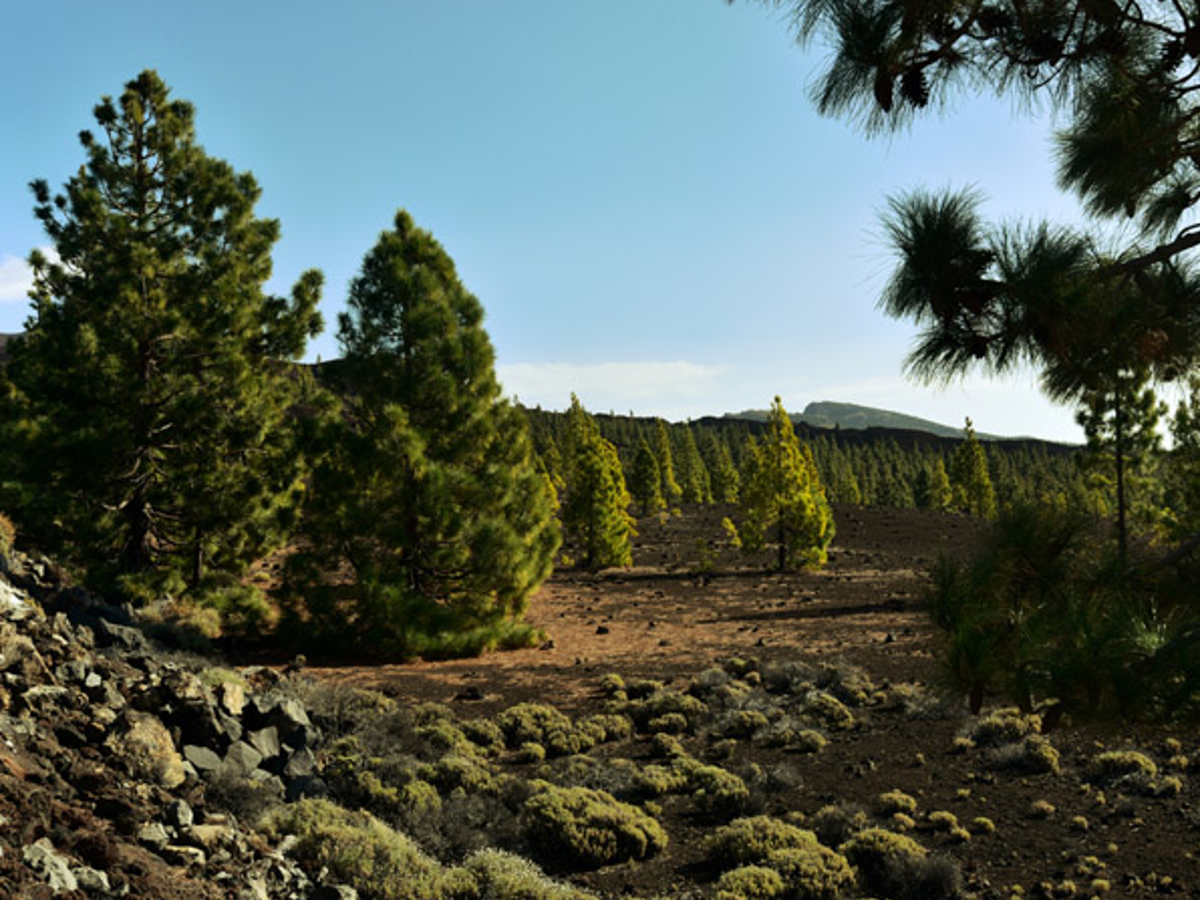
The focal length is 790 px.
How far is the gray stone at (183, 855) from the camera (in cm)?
577.9
